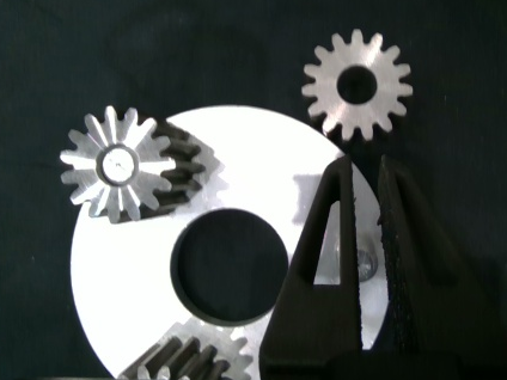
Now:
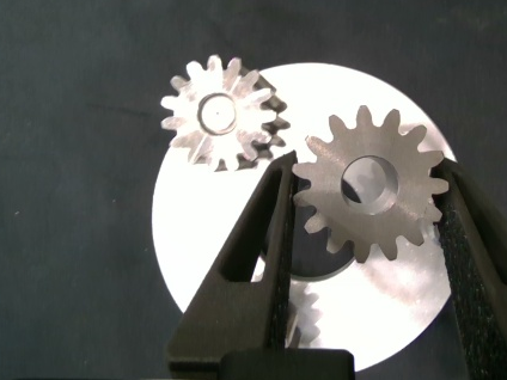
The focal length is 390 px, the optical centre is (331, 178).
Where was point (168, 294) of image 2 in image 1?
[92, 352]
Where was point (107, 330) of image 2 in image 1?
out of view
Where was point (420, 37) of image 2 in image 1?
hidden
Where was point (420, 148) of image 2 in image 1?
hidden
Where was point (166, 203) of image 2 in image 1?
[84, 257]
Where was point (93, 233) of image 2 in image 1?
[11, 293]
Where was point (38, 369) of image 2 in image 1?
out of view
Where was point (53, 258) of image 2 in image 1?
out of view
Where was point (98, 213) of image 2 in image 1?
[16, 272]
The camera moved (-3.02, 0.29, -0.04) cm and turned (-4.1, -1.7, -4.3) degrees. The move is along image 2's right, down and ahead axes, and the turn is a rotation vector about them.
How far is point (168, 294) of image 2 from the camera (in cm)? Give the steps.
Match in image 1: (92, 352)
Lens distortion: small
With the camera's turn undone = (92, 352) rotated by (4.1, 1.7, 4.3) degrees = (103, 300)
Shift in x = 103 - 168 = -65 px
Pixels from centre = 103 - 331 = -228 px
Depth = (focal length × move right - pixels from centre × move ahead) / shift = (390 × (-3.02) - (-228) × (-0.04)) / (-65) = (-1177.8 - 9.12) / (-65) = -1186.92 / (-65) = 18.3 cm
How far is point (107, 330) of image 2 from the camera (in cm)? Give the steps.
Match in image 1: out of view, so can't triangulate
Estimated depth ≈ 18.1 cm
